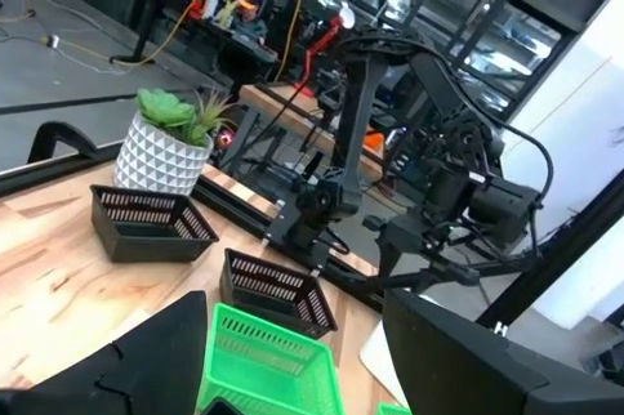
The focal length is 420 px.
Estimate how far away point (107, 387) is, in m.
0.060
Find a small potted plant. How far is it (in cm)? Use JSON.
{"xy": [168, 143], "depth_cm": 62.0}
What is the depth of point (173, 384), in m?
0.078
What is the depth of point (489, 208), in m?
0.543
